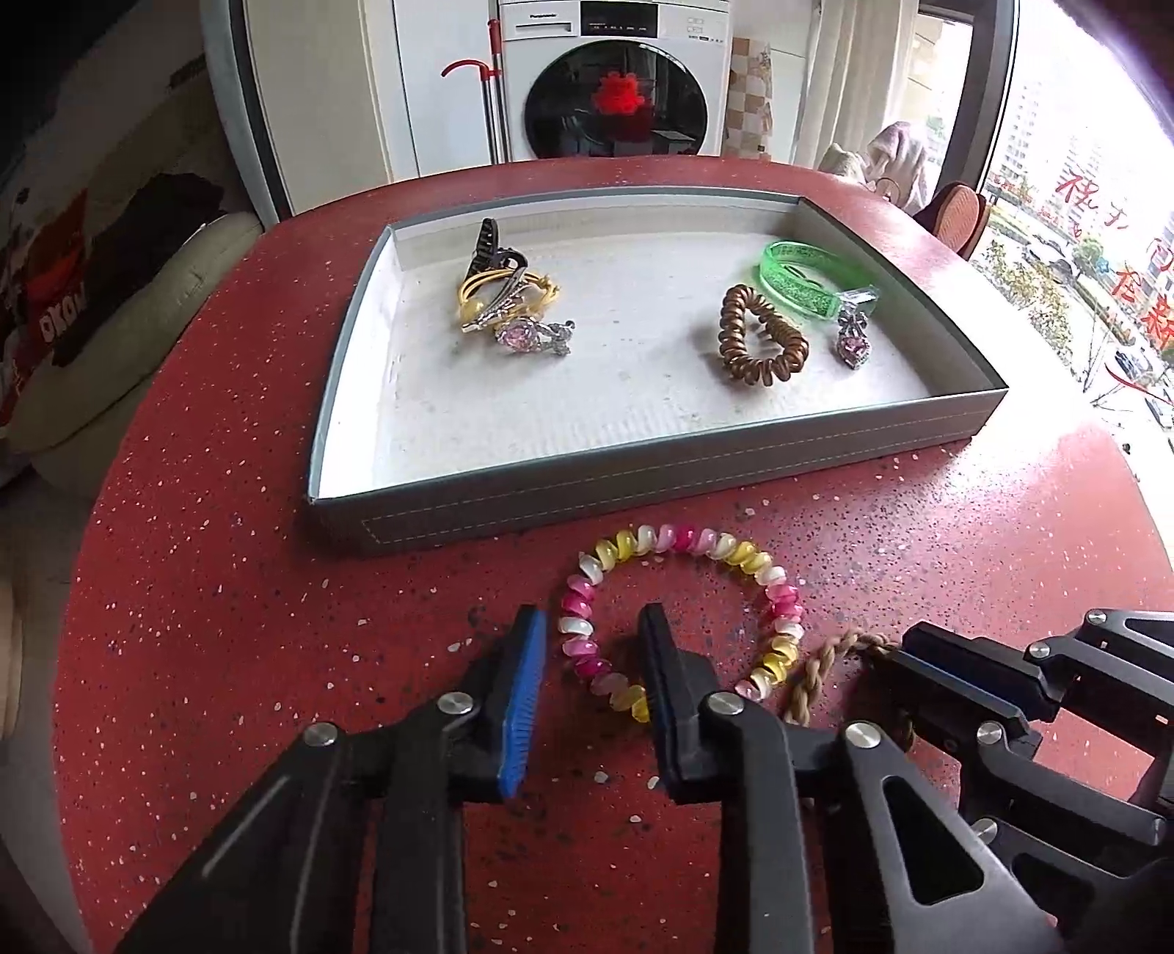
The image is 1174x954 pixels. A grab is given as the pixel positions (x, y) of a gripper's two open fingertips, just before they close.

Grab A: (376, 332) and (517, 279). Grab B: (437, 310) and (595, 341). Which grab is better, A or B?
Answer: B

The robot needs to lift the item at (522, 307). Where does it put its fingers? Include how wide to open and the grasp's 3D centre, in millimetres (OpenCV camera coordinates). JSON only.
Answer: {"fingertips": [[439, 326], [574, 293]], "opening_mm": 69, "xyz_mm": [-42, -95, 205]}

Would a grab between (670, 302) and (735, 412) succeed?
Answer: No

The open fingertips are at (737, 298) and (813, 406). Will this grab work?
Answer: Yes

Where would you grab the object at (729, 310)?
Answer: [[665, 335], [838, 354]]

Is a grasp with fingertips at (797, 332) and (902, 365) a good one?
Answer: Yes

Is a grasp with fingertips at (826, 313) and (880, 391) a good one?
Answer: No

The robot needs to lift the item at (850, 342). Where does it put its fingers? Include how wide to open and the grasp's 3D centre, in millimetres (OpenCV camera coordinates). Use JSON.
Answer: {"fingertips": [[817, 334], [883, 357]], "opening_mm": 39, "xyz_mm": [131, -79, 191]}

